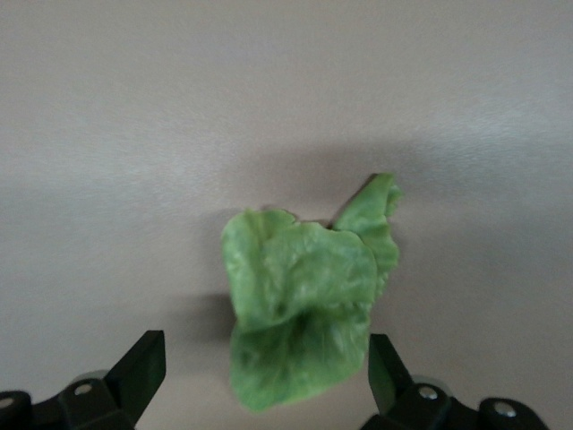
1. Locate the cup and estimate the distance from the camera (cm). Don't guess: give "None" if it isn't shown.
None
